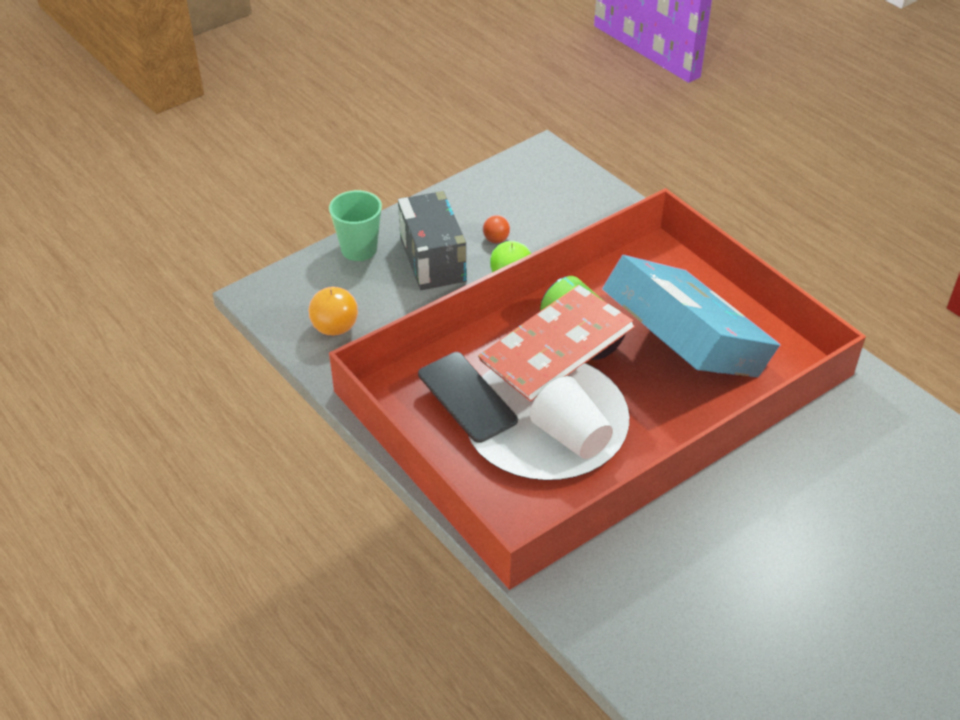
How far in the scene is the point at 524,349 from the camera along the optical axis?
5.423ft

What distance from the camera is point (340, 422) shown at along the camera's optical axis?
165.8 cm

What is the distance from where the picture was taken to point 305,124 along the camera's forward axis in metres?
3.29

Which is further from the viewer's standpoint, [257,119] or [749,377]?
[257,119]

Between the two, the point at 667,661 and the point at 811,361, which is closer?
the point at 667,661

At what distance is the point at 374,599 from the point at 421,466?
2.572 ft

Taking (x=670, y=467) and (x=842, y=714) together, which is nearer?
(x=842, y=714)

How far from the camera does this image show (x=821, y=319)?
1.72 m

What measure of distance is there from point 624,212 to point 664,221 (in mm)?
97

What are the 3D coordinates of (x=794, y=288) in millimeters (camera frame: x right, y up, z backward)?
(441, 100, -1736)

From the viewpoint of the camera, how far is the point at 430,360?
1735mm

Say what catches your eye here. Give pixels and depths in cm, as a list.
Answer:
- box (690, 318): 160.1 cm
- phone (468, 397): 164.9 cm

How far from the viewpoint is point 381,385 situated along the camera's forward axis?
1701mm

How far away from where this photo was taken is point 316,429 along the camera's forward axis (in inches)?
99.94

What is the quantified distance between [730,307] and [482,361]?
361mm

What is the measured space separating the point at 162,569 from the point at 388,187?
47.38 inches

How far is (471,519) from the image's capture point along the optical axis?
147.5cm

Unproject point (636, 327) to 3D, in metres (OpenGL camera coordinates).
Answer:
(0.225, 0.047, -1.781)
